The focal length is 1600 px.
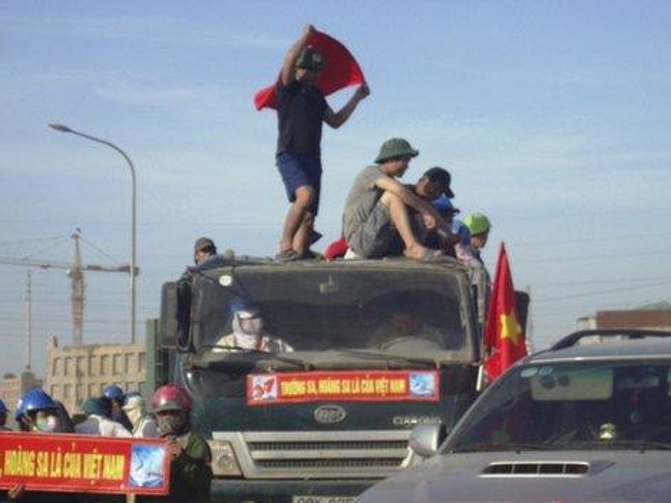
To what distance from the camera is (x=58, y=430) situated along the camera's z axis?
33.8ft

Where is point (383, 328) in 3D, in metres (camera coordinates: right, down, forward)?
(0.34, 0.55, 11.32)

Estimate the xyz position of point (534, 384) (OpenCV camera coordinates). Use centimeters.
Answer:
(94, 63, 759)

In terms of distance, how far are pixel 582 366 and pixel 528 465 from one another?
116 centimetres

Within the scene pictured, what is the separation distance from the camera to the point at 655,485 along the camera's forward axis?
5999 millimetres

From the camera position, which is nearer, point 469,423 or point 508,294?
point 469,423

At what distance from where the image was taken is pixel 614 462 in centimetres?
645

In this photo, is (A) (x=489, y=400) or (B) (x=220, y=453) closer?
(A) (x=489, y=400)

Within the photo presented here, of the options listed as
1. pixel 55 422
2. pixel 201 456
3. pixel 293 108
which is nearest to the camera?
pixel 201 456

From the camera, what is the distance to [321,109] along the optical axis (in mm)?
13260

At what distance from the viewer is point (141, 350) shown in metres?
16.3

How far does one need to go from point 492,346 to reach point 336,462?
1.33 metres

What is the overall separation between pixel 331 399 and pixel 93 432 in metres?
2.52

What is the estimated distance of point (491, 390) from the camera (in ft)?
25.3

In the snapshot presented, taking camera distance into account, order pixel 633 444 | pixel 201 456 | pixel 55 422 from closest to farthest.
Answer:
pixel 633 444 → pixel 201 456 → pixel 55 422

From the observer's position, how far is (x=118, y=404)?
16134mm

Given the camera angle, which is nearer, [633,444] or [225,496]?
[633,444]

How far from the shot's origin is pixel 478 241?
46.7 ft

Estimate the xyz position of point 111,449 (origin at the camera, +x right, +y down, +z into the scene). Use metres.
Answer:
(-1.22, 1.07, 8.71)

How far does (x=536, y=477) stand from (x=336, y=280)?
5.38 m

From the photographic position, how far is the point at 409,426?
10823 millimetres

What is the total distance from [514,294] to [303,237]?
2.05 metres

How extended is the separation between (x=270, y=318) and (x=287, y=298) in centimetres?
21
